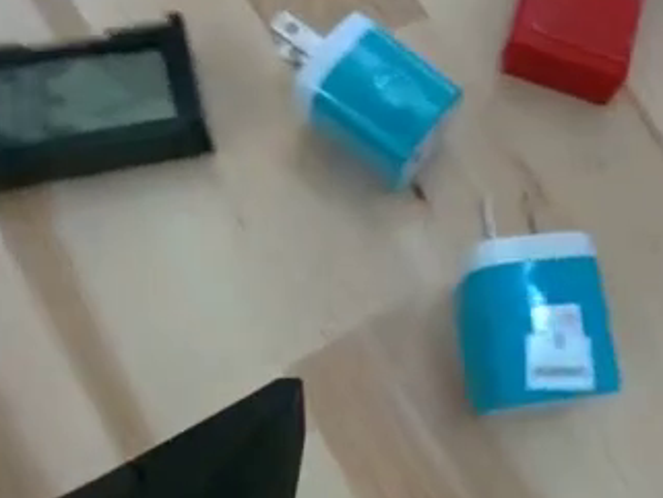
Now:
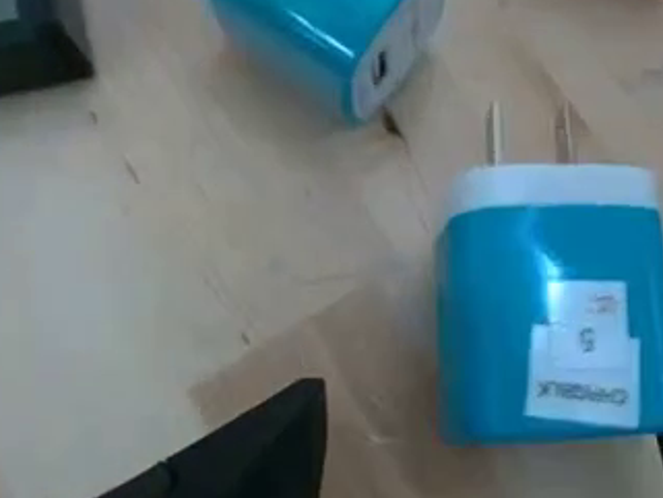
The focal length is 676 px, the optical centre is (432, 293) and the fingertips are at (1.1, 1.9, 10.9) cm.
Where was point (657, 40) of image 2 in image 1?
[599, 136]
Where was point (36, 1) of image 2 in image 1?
[186, 104]
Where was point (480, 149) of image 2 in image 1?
[478, 224]
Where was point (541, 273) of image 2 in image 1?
[528, 303]
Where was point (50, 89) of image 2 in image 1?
[183, 159]
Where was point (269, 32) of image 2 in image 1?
[352, 136]
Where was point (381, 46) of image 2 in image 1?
[420, 147]
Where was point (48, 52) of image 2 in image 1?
[194, 140]
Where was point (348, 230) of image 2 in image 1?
[389, 262]
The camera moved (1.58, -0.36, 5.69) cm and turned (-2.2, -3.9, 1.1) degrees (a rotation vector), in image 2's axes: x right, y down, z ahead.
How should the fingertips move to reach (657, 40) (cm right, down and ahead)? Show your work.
Match in image 1: (599, 136)
Lens distortion: small
With the camera's turn undone = (599, 136) rotated by (2.2, 3.9, -1.1) degrees = (647, 101)
Disparity in y = 101 − 40 = 61 px
Pixels from centre = 101 − 293 = -192 px
Depth = (focal length × move down − pixels from centre × move ahead) ÷ disparity = (676 × (-0.36) − (-192) × 5.69) ÷ 61 = (-243.36 − (-1092.48)) ÷ 61 = 849.12 ÷ 61 = 13.9 cm
Right of the camera = (x − centre x) × depth ÷ focal length = (657 − 432) × 13.9 ÷ 676 = 4.6 cm
Down from the camera = (y − centre y) × depth ÷ focal length = (40 − 293) × 13.9 ÷ 676 = -5.2 cm
Offset = (right, down, depth) − fingertips = (4.6, -5.2, 13.9) − (1.1, 1.9, 10.9) = (3.5, -7.1, 3.0) cm
Would the fingertips close on that exact spot? no
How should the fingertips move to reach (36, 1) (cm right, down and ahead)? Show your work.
Match in image 1: (186, 104)
Lens distortion: small
With the camera's turn undone = (186, 104) rotated by (2.2, 3.9, -1.1) degrees = (231, 85)
Disparity in x = 231 − 36 = 195 px
Pixels from centre = 231 − 432 = -201 px
Depth = (focal length × move right − pixels from centre × move ahead) ÷ disparity = (676 × 1.58 − (-201) × 5.69) ÷ 195 = (1068.08 − (-1143.69)) ÷ 195 = 2211.77 ÷ 195 = 11.3 cm
Right of the camera = (x − centre x) × depth ÷ focal length = (36 − 432) × 11.3 ÷ 676 = -6.6 cm
Down from the camera = (y − centre y) × depth ÷ focal length = (1 − 293) × 11.3 ÷ 676 = -4.9 cm
Offset = (right, down, depth) − fingertips = (-6.6, -4.9, 11.3) − (1.1, 1.9, 10.9) = (-7.7, -6.8, 0.4) cm
Would the fingertips close on that exact spot? no
